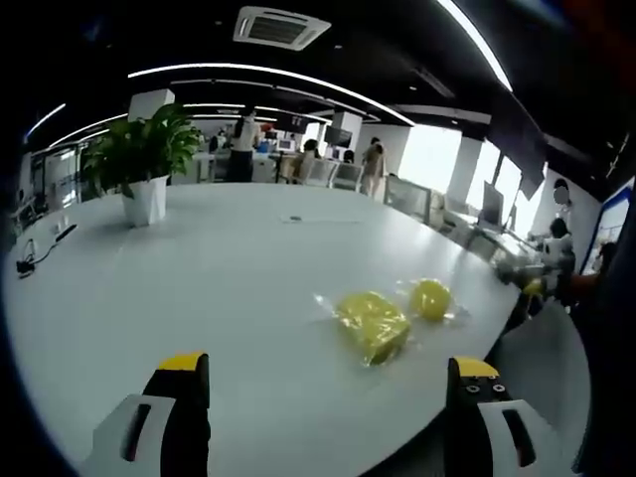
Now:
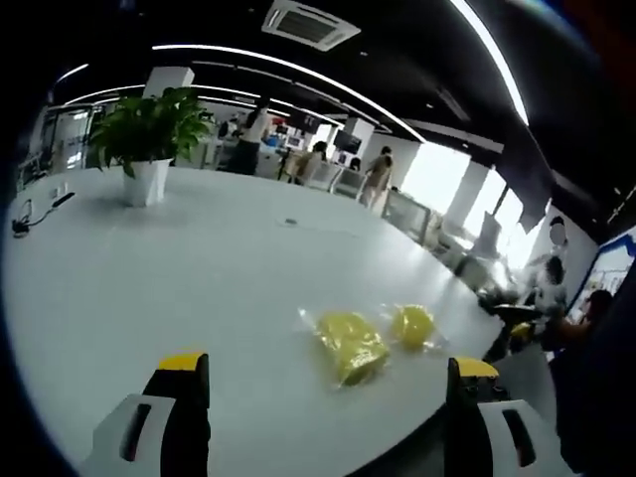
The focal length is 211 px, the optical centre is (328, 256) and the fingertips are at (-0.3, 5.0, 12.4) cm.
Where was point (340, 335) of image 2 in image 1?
[361, 315]
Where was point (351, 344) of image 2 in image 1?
[373, 321]
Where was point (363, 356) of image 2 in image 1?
[387, 332]
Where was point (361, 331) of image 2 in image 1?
[381, 308]
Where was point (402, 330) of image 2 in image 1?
[421, 304]
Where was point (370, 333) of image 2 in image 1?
[390, 310]
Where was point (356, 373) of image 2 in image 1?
[382, 349]
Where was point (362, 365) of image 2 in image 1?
[389, 340]
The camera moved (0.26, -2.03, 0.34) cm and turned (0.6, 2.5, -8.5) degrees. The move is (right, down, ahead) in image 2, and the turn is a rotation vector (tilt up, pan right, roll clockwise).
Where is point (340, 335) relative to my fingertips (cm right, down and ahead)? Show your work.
Same point in image 1: (361, 315)
Lens distortion: too large to triangulate
Depth ~ 26.3 cm
Right of the camera ~ 1.6 cm
Down from the camera ~ 10.3 cm
From the fingertips = (right, down, depth) - fingertips = (1.6, 10.3, 26.3) - (-0.3, 5.0, 12.4) = (1.9, 5.3, 13.9) cm
Between the fingers? no
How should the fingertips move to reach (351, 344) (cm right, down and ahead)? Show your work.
Same point in image 1: (373, 321)
Lens distortion: too large to triangulate
Depth ~ 25.8 cm
Right of the camera ~ 3.0 cm
Down from the camera ~ 11.4 cm
From the fingertips = (right, down, depth) - fingertips = (3.0, 11.4, 25.8) - (-0.3, 5.0, 12.4) = (3.3, 6.4, 13.4) cm
Between the fingers? no
